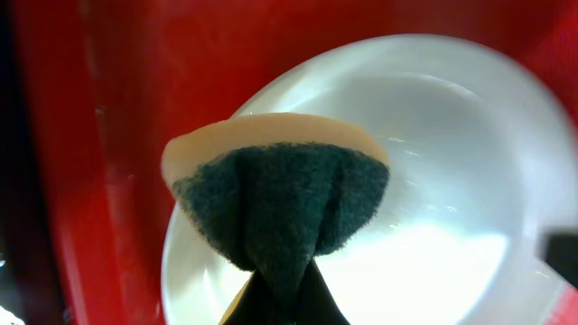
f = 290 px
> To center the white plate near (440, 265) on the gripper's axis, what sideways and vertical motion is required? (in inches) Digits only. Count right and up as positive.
[+3.2, -1.8]
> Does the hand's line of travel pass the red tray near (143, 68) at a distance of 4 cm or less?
No.
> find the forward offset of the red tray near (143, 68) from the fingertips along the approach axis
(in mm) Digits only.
47
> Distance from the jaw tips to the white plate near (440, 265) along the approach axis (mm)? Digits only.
44
